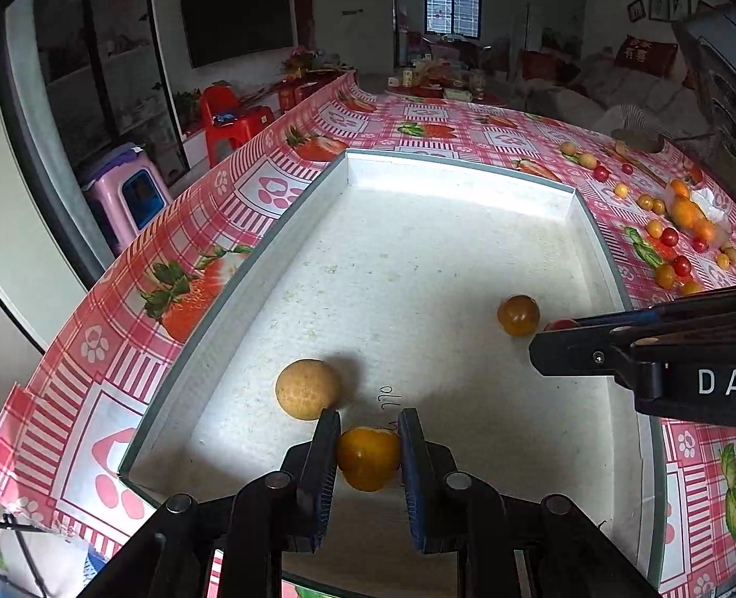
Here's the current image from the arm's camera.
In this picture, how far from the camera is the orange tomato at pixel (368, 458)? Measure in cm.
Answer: 10 cm.
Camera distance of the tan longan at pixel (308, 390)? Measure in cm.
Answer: 12 cm.
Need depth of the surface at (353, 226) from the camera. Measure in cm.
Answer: 24 cm.
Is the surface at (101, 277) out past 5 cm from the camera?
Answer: Yes.
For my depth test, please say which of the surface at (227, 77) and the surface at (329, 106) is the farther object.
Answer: The surface at (227, 77).
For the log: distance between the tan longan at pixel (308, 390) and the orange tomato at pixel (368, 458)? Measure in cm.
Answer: 4 cm.
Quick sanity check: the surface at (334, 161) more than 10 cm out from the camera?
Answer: Yes.
